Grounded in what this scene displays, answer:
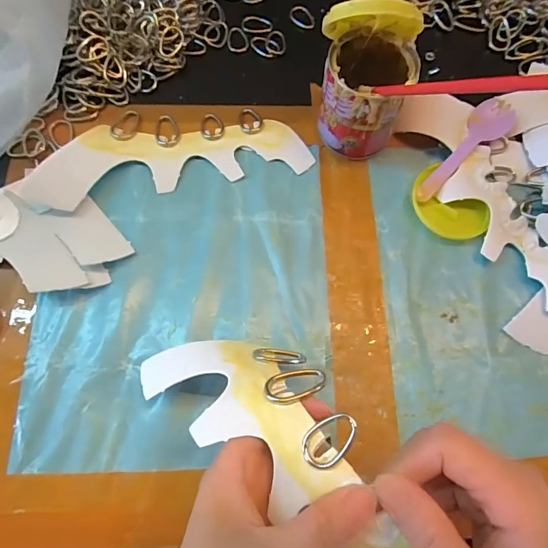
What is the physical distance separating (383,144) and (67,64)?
27.3 centimetres

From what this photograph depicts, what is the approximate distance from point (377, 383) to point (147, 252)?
195mm

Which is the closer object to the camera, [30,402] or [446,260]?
[30,402]

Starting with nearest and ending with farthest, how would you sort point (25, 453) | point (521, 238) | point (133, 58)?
point (25, 453) → point (521, 238) → point (133, 58)

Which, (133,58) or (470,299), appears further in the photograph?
(133,58)

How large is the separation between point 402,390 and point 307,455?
114 mm

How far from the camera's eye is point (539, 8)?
37.7 cm

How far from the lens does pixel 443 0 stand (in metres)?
0.388

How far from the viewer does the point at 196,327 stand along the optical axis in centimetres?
29.0

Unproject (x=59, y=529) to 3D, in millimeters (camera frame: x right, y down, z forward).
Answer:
(-134, 159, 254)

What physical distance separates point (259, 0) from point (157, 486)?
1.409 feet

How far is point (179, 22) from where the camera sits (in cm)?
36.8

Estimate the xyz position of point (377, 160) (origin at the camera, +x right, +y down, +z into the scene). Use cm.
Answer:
(8.7, -9.5, 33.6)

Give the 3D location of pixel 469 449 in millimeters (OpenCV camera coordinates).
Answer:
(83, 74, 166)

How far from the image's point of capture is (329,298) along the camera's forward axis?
0.978 ft

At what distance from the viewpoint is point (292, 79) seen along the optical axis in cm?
36.5

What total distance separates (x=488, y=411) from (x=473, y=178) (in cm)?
17.5

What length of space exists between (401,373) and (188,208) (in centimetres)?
20.4

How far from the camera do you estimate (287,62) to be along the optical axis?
0.370 meters

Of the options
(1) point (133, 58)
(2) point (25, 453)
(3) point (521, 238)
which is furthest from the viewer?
(1) point (133, 58)

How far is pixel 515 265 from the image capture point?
302 millimetres

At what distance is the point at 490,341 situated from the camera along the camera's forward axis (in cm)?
28.6

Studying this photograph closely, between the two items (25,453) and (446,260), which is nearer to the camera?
(25,453)
